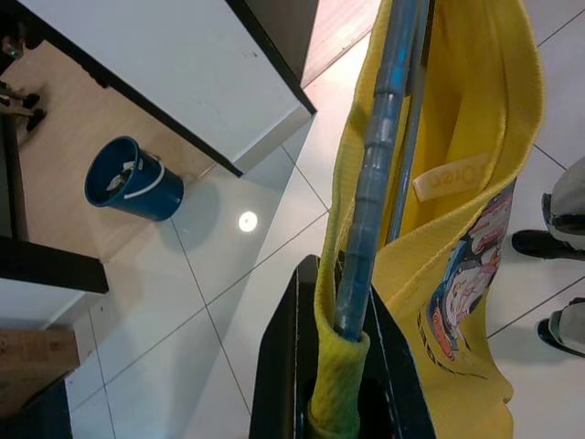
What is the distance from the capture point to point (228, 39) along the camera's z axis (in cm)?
104.1

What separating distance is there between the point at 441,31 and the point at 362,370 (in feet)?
0.386

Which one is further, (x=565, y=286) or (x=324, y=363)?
(x=565, y=286)

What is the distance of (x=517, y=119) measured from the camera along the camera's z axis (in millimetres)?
121

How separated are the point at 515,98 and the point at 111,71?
1.054 meters

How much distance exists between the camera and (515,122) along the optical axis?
12.2 centimetres

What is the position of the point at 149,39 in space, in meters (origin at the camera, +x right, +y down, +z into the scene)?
(-0.378, -0.459, 0.946)

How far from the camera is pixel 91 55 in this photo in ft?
2.993

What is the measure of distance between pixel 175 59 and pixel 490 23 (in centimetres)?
104.1

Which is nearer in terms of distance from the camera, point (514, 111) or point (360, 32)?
point (514, 111)

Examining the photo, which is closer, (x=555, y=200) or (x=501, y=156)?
(x=501, y=156)

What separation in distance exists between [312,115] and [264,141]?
0.672ft

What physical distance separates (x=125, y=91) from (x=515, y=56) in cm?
106.7

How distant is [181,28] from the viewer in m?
0.966

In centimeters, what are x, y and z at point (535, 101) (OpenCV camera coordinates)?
(7.6, -3.7, 11.7)

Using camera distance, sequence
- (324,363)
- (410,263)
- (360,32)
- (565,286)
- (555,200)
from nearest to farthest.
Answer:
(324,363), (410,263), (555,200), (565,286), (360,32)

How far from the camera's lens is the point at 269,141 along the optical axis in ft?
4.437

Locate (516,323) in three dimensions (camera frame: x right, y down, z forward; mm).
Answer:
(541, 257, 904)

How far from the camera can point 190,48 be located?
3.308 feet

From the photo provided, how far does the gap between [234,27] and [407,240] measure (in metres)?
1.081

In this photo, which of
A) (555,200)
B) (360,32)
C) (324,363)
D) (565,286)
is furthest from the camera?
(360,32)

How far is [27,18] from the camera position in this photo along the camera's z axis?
2.692 ft

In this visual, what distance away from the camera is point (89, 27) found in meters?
0.876
